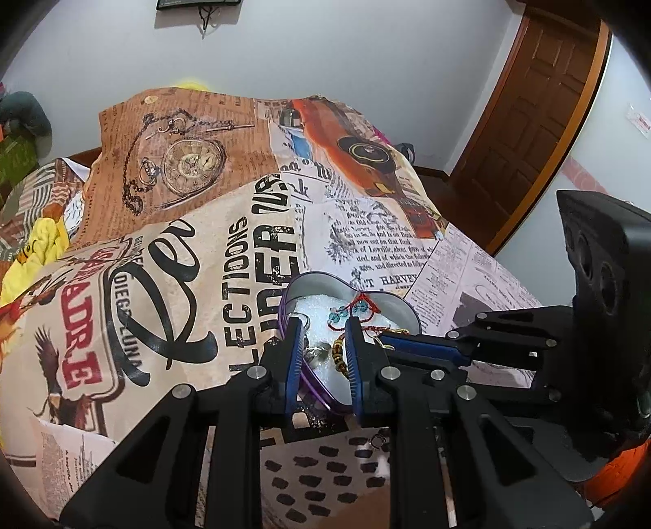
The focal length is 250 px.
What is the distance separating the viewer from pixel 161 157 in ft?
1.17

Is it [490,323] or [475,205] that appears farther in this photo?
[475,205]

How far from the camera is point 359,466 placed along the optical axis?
4.38 inches

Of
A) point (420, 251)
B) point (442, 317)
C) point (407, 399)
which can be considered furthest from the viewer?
point (420, 251)

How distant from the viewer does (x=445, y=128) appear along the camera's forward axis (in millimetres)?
1651

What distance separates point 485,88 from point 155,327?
2.40 metres

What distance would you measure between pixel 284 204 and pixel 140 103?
43.6 centimetres

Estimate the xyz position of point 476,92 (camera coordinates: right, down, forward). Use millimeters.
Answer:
(1221, -1376, 1404)

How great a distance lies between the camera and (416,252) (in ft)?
0.92

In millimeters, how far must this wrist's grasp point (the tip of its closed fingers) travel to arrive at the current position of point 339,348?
30

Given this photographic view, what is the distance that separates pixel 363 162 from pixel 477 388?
59.0cm

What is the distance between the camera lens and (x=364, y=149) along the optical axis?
0.60m

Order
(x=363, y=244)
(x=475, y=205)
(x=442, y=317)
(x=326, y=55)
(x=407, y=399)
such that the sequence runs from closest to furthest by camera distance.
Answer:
(x=407, y=399) < (x=442, y=317) < (x=363, y=244) < (x=326, y=55) < (x=475, y=205)

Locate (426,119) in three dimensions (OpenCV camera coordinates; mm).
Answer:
(749, -1065, 1542)

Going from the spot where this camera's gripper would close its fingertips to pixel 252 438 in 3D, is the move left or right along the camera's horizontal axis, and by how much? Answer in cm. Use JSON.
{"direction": "left", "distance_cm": 1.9}

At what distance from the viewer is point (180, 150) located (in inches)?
15.00

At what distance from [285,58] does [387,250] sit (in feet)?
4.16

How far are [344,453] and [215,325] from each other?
0.412ft

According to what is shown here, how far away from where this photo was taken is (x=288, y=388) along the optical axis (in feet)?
0.24

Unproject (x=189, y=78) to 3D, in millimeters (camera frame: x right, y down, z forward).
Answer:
(-671, -902, 837)

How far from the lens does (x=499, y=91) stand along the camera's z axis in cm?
126.0

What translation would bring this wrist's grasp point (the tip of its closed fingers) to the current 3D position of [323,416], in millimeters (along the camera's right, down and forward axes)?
(-2, 61, 4)

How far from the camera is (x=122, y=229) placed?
12.34 inches

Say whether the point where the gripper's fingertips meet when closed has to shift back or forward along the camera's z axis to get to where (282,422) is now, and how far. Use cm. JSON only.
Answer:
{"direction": "back", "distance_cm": 6.4}

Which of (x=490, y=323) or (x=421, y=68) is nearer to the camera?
(x=490, y=323)

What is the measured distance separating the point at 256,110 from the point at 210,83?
2.294ft
